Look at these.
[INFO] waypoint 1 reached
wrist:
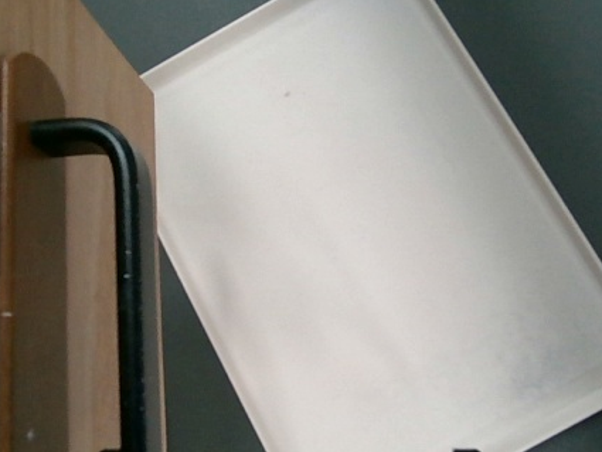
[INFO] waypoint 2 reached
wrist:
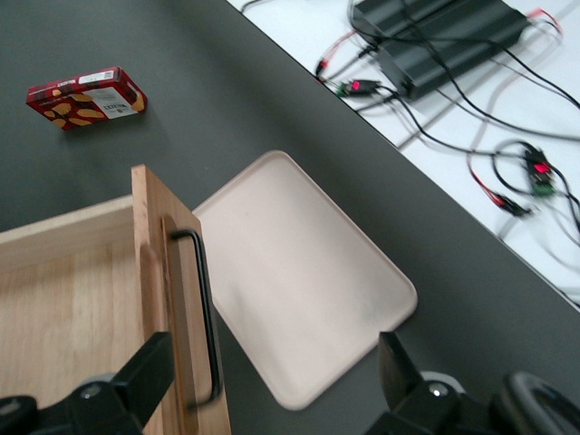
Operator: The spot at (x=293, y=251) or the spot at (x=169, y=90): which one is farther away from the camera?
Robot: My answer is the spot at (x=169, y=90).
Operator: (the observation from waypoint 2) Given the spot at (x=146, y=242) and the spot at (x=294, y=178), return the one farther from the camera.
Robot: The more distant is the spot at (x=294, y=178).
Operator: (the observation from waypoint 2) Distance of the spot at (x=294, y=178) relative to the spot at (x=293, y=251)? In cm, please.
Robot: It comes to 14.1 centimeters.
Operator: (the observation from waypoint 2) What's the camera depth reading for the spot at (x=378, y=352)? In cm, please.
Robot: Its depth is about 52.2 centimeters.
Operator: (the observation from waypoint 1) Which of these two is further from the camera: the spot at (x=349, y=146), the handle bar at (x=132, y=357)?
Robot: The spot at (x=349, y=146), by depth.
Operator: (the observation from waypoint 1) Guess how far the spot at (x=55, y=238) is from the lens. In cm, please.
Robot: About 17.4 centimeters from the camera.
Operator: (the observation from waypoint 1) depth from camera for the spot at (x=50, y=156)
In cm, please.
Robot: 17.5 centimeters, roughly.
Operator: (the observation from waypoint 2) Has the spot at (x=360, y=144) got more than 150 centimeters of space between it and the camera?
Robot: Nope
